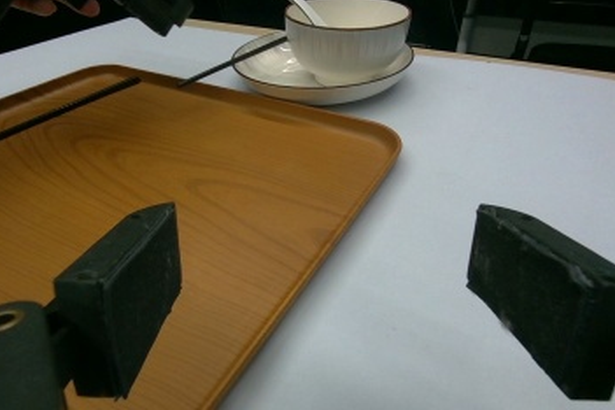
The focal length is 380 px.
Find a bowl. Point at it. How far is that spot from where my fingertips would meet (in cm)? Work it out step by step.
Where the fingertips would meet: at (322, 221), depth: about 11.2 cm
Bowl: at (346, 51), depth: about 32.1 cm
Forward = object depth - fingertip depth = 32.1 - 11.2 = 20.9 cm
Right of the fingertips: about 3.7 cm
Down from the fingertips: about -13.1 cm
Straight-line distance = sqrt(forward^2 + right^2 + down^2) = sqrt(20.9^2 + 3.7^2 + (-13.1)^2) = 24.9 cm
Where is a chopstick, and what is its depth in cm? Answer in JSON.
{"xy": [265, 46], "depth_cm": 40.5}
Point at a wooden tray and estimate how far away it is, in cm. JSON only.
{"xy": [268, 167], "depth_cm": 27.9}
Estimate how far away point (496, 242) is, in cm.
8.5
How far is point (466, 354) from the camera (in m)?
0.164
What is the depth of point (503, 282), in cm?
8.3
